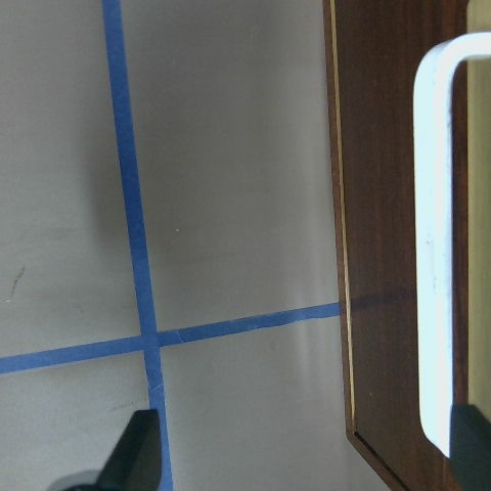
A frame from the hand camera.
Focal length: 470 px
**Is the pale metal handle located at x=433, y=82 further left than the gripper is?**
No.

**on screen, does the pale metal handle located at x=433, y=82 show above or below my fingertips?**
Above.

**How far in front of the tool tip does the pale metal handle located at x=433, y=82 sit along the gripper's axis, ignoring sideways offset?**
17 mm.

